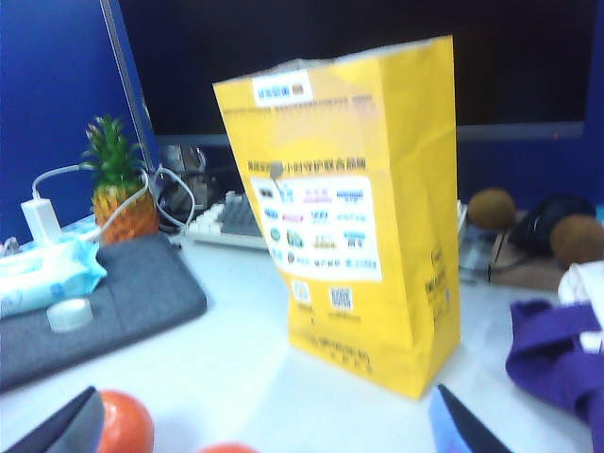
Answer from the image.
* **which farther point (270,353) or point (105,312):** Point (105,312).
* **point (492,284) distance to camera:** 21 inches.
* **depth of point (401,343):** 14 inches.
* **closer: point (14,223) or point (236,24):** Point (236,24).
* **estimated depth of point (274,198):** 14 inches.
